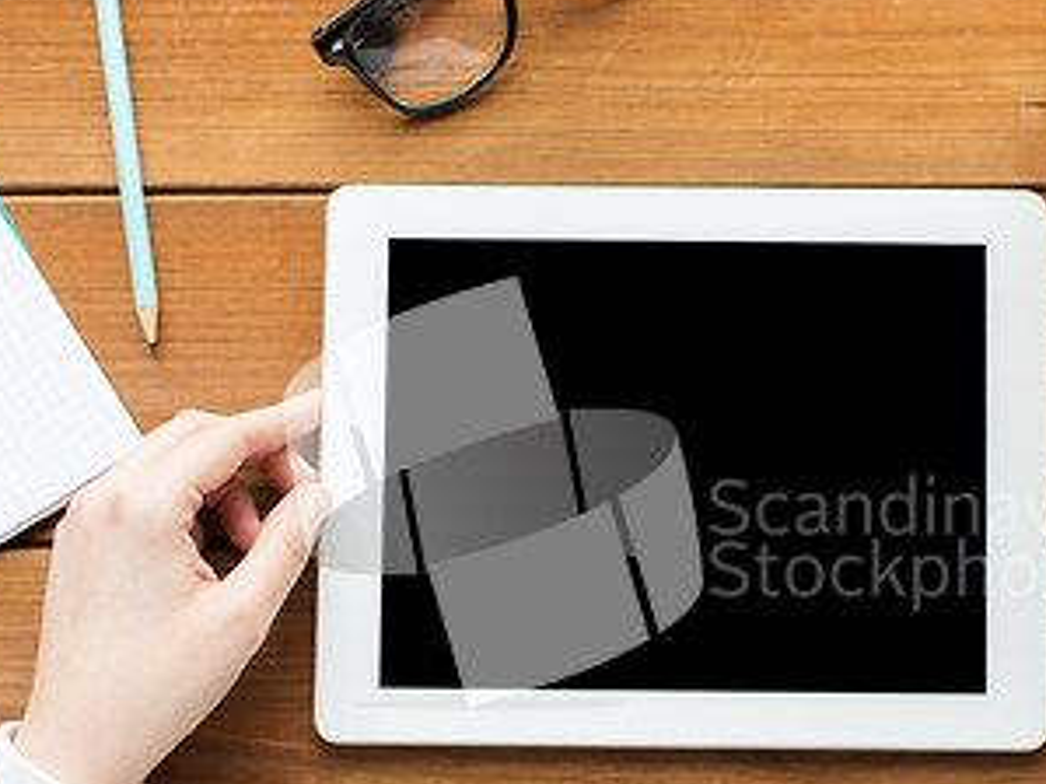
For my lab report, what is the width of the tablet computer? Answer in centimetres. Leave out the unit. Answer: 24.3
